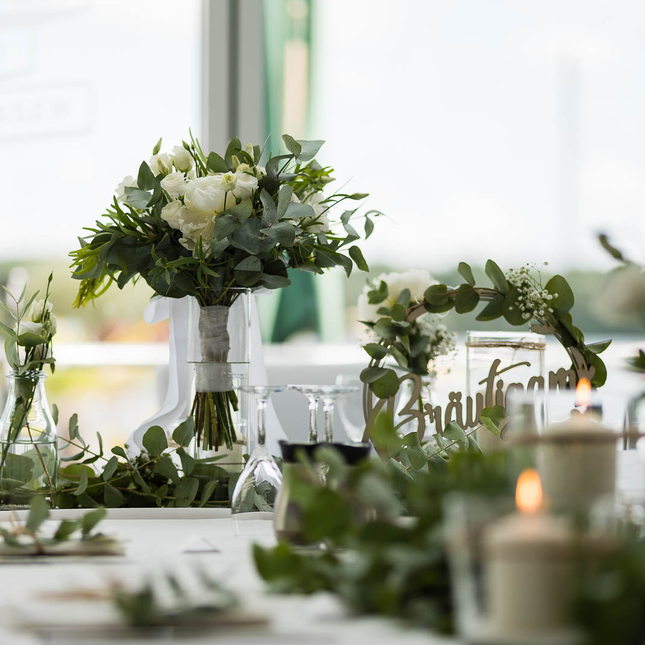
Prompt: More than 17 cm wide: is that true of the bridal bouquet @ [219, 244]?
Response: Yes

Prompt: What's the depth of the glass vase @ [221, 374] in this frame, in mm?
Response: 1780 mm

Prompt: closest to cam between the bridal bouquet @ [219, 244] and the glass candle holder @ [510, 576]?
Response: The glass candle holder

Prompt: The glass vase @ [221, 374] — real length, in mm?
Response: 210 mm

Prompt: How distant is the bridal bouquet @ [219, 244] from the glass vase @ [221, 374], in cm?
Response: 16.1 cm

